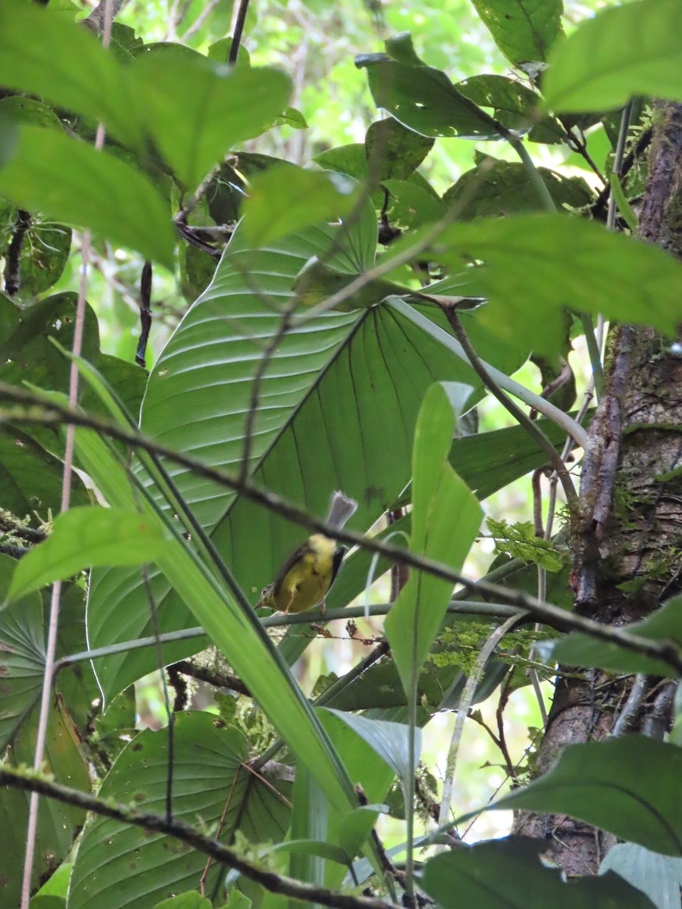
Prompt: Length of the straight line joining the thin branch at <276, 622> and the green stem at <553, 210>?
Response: approx. 41.8 cm

